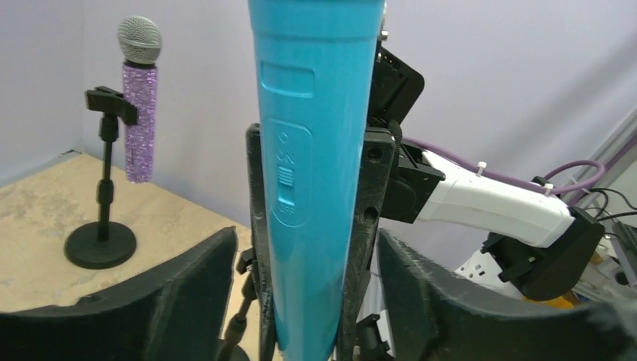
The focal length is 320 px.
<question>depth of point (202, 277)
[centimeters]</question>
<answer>It's roughly 10.4cm from the lens.</answer>
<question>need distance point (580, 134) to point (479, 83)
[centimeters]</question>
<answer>My estimate is 20.9cm.</answer>
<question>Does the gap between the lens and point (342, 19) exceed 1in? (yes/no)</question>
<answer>Yes</answer>
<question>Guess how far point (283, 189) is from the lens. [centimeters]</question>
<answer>Its depth is about 10.3cm.</answer>
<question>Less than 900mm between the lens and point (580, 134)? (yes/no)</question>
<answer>Yes</answer>
